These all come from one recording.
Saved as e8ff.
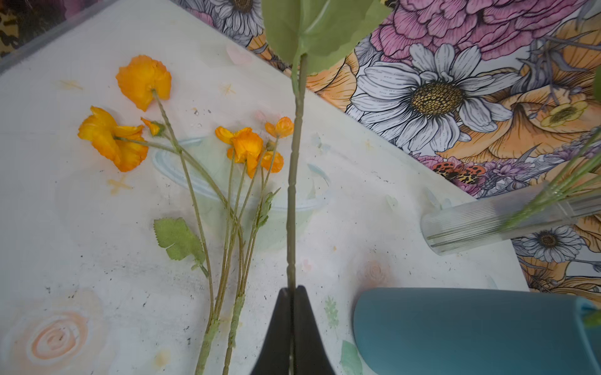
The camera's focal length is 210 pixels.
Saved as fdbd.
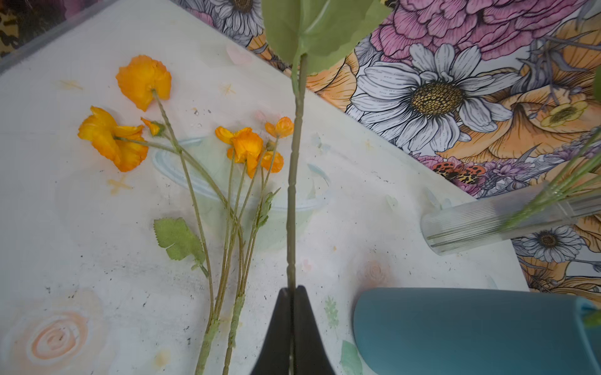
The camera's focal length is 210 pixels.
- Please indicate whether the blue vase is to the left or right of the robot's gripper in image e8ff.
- Right.
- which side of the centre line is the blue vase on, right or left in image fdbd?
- Right.
